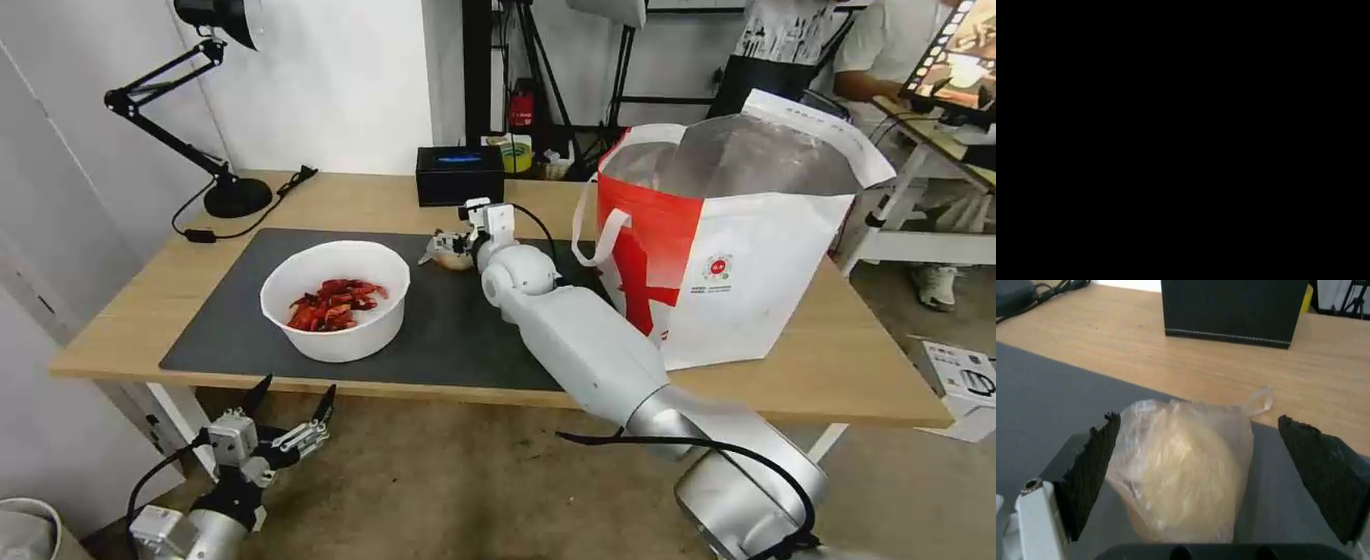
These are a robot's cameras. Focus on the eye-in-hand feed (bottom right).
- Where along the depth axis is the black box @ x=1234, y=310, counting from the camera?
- 10.8 in
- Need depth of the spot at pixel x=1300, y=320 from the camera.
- 13.2 in
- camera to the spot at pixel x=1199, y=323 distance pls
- 11.7 in
